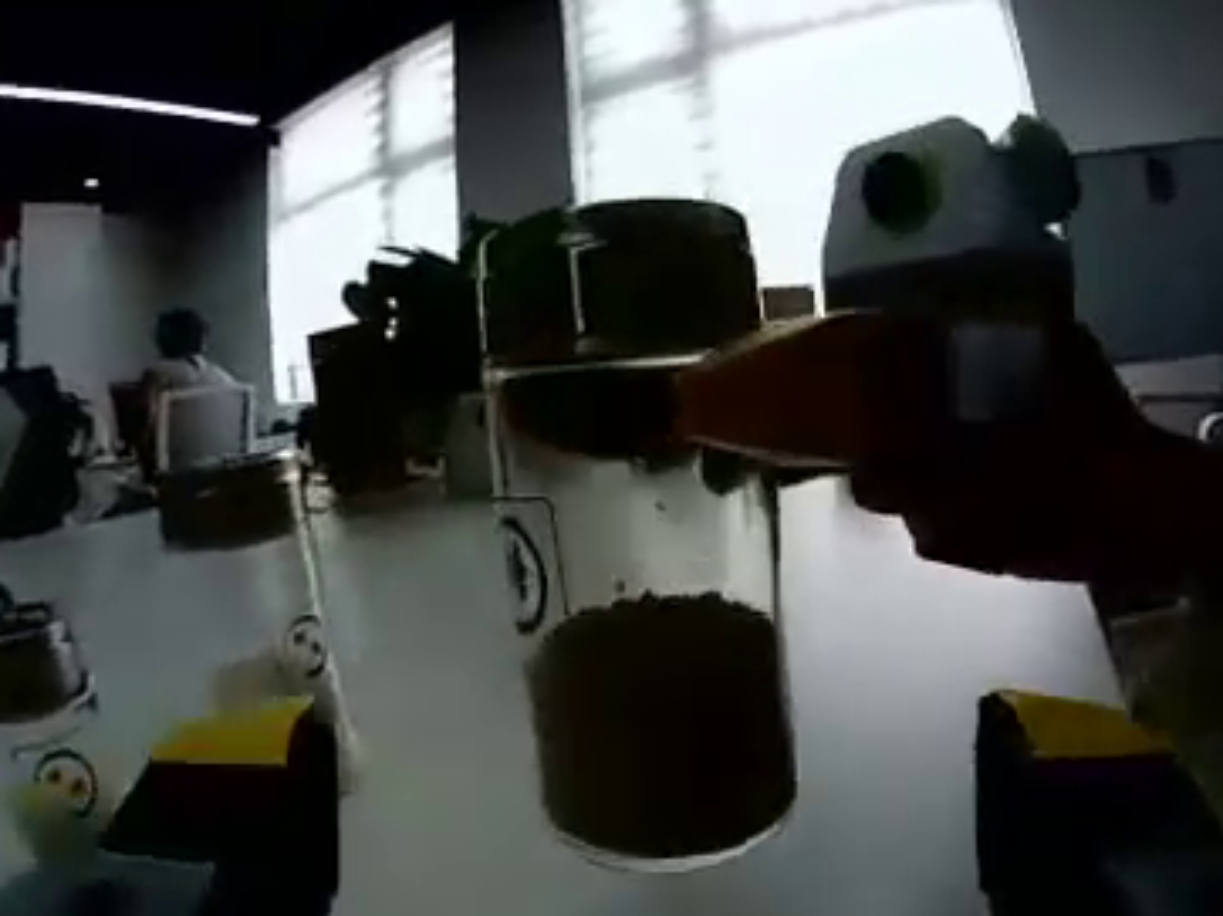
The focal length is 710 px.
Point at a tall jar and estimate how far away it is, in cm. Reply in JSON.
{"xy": [643, 542], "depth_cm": 11.2}
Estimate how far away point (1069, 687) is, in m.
0.223
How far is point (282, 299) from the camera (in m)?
3.745
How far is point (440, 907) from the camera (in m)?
0.148
